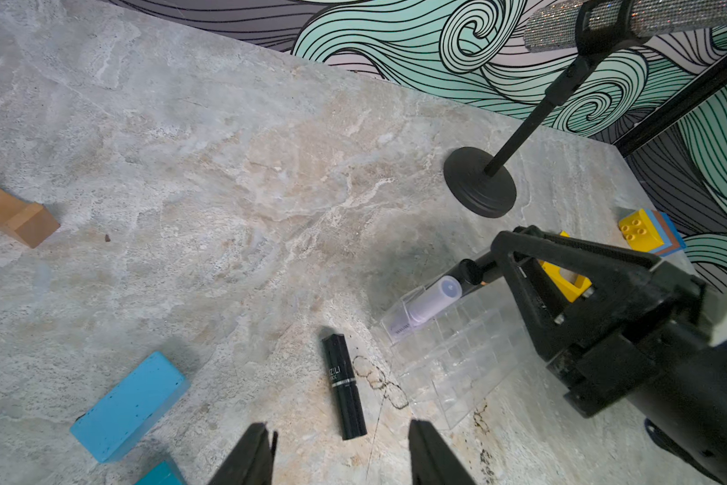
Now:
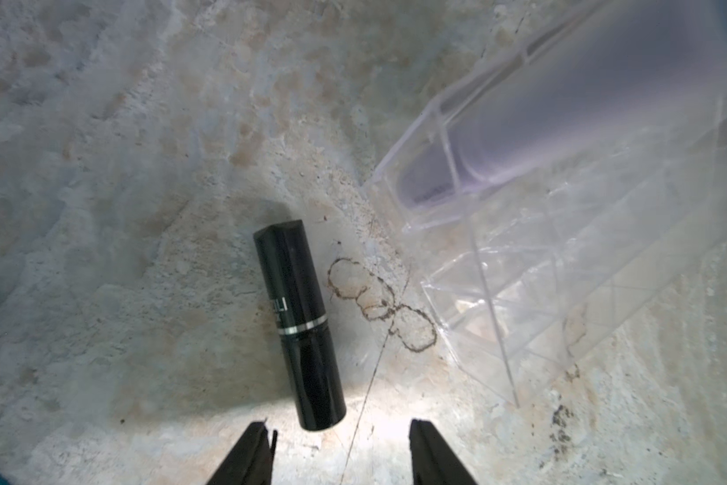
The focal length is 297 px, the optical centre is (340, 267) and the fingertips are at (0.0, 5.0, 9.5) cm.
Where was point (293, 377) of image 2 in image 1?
[339, 411]
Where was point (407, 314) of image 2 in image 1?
[392, 387]
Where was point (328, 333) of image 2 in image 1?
[356, 387]
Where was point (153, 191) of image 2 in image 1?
[276, 320]
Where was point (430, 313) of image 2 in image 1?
[403, 387]
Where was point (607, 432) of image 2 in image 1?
[514, 470]
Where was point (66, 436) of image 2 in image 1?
[216, 446]
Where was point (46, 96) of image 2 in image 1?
[238, 280]
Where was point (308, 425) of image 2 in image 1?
[348, 438]
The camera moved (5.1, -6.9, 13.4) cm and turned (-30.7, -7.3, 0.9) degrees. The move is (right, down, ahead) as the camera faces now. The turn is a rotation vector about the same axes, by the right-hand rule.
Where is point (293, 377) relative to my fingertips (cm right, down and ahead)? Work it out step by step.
Match in image 1: (339, 411)
Lens distortion: small, but non-square pixels can throw off triangulation
Depth by eye: about 11.7 cm
Right of the camera: about -1.8 cm
Down from the camera: about 4.0 cm
Offset = (right, down, depth) - fingertips = (-1.8, 4.0, 11.7) - (0.0, 5.0, 9.5) = (-1.8, -1.0, 2.2) cm
Would closing now pinch that exact spot? no
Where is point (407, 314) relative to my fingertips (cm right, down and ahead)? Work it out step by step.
Match in image 1: (392, 387)
Lens distortion: small, but non-square pixels can throw off triangulation
Depth by eye: about 13.7 cm
Right of the camera: about 3.1 cm
Down from the camera: about 2.0 cm
Offset = (right, down, depth) - fingertips = (3.1, 2.0, 13.7) - (0.0, 5.0, 9.5) = (3.1, -3.0, 4.2) cm
Would closing now pinch that exact spot? no
